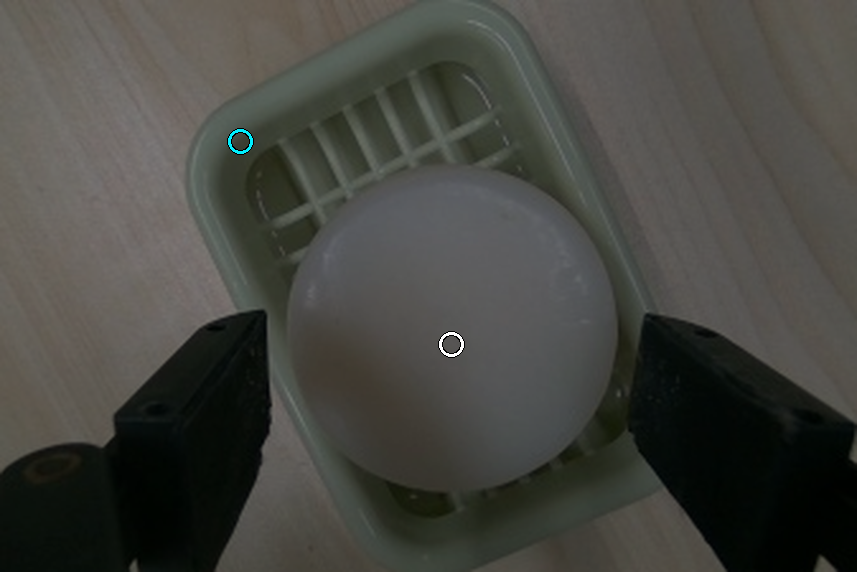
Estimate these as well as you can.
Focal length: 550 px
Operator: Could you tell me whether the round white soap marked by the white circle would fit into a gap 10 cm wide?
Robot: yes
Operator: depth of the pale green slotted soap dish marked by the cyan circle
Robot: The pale green slotted soap dish marked by the cyan circle lies at roughly 12.2 cm from the camera.
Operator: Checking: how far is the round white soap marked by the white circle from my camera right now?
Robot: From the viewpoint of this photo, the round white soap marked by the white circle is 10.2 cm away.
